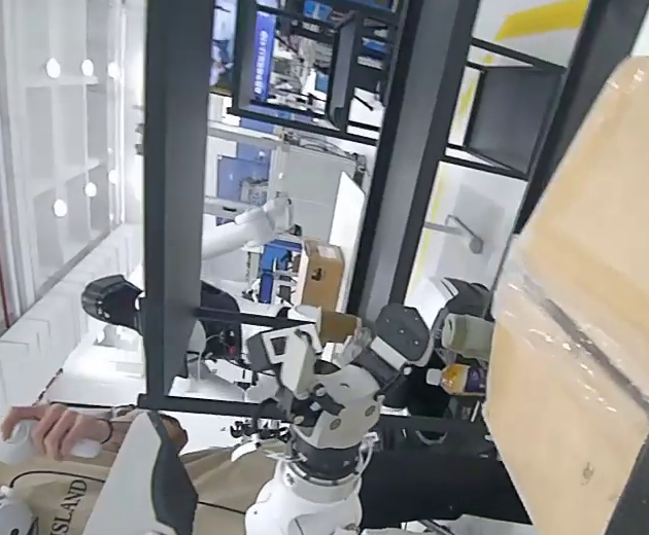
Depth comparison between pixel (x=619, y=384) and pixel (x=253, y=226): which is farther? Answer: pixel (x=253, y=226)
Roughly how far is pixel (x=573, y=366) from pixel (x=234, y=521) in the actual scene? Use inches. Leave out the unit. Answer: 26.5
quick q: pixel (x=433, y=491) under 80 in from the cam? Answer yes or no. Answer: yes
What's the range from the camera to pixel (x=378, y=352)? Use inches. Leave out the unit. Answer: 16.9
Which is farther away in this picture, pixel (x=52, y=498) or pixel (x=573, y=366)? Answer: pixel (x=52, y=498)
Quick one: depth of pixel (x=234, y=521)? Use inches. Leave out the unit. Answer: 29.8
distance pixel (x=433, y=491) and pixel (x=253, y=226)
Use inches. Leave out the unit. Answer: 35.7
